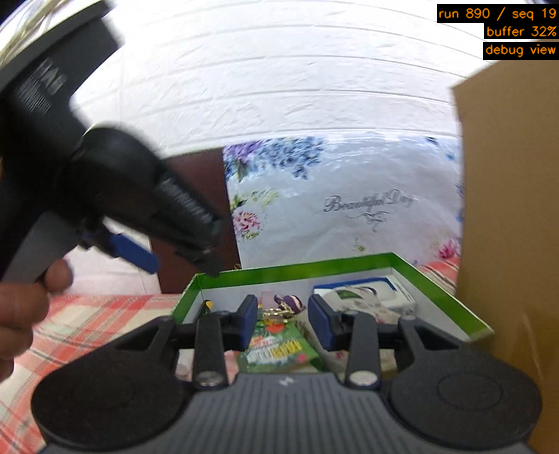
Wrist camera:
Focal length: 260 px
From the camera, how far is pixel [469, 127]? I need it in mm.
181 millimeters.
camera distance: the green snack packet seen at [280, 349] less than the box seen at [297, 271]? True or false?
True.
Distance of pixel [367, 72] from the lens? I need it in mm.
395 millimeters.
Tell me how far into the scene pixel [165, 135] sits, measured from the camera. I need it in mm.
401 millimeters.
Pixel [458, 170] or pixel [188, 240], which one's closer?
Pixel [188, 240].
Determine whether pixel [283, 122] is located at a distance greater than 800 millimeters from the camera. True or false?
False.
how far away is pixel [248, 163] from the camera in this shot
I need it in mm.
401 millimeters.
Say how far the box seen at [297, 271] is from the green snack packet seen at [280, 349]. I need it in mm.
156 millimeters.
